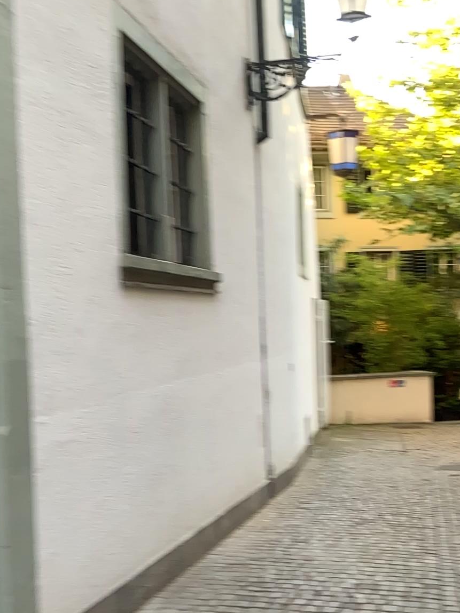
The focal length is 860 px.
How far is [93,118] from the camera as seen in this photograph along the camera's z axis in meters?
4.32

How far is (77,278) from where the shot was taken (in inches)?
160

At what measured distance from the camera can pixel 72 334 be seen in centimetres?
397

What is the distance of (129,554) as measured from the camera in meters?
4.52

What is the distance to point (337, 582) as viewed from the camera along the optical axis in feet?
15.6

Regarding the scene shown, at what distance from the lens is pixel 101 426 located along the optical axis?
13.9ft

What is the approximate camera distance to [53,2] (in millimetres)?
3905
